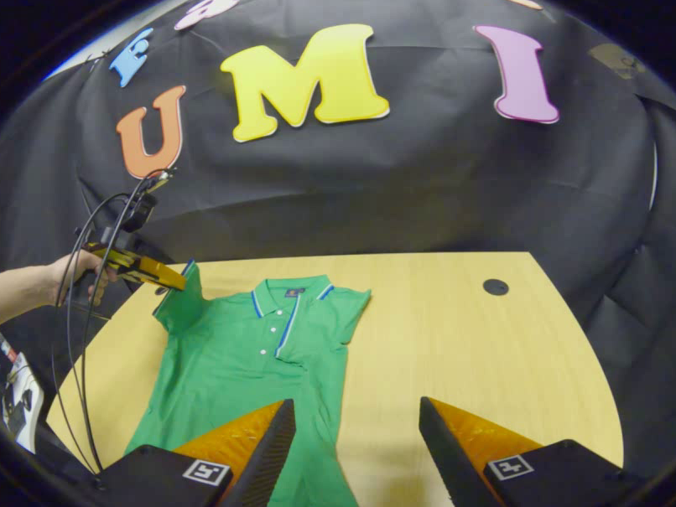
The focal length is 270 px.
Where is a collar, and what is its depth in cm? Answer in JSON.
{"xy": [318, 283], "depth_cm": 56.1}
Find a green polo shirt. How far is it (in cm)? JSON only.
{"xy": [254, 354], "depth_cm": 41.1}
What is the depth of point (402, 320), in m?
0.45
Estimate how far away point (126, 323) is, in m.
0.52
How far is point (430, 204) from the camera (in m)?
0.53
